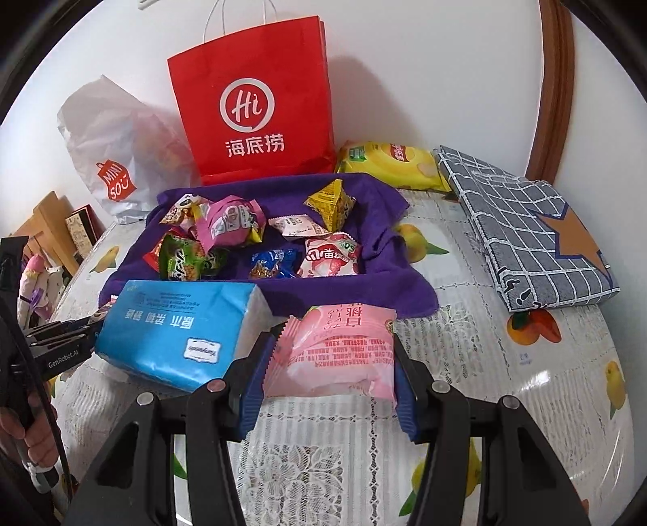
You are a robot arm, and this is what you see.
[request] Say how far the pink snack bag at (335, 348) is from the snacks at (259, 238).
Options: 10.2 centimetres | 20.1 centimetres | 5.2 centimetres | 39.4 centimetres
[reply] 20.1 centimetres
[request] Say how far the folded grey checked cloth at (525, 218) is from the towel at (404, 291).
Options: 26.7 centimetres | 40.2 centimetres
[reply] 26.7 centimetres
[request] Say how far the tissue pack at (177, 327) is from the red bag at (254, 105).
Options: 29.6 centimetres | 83.4 centimetres | 41.8 centimetres | 59.0 centimetres
[reply] 29.6 centimetres
[request] Say how far the yellow packet at (387, 162) is from point (332, 474).
Options: 40.1 centimetres | 86.7 centimetres
[reply] 40.1 centimetres
[request] Say how far point (336, 370) is from point (163, 215).
Options: 37.0 centimetres | 16.3 centimetres | 10.8 centimetres | 24.5 centimetres
[reply] 37.0 centimetres
[request] Say how far point (431, 213) is from point (351, 240).
Options: 7.5 centimetres | 14.7 centimetres | 57.0 centimetres | 29.0 centimetres
[reply] 14.7 centimetres
[request] Between the yellow packet at (387, 162) and the snacks at (259, 238), which is at greater depth?
Options: the yellow packet | the snacks
[reply] the yellow packet
[request] Compare the folded grey checked cloth at (525, 218) with the tissue pack at (177, 327): which one is closer to the camera?
Options: the folded grey checked cloth | the tissue pack
[reply] the tissue pack
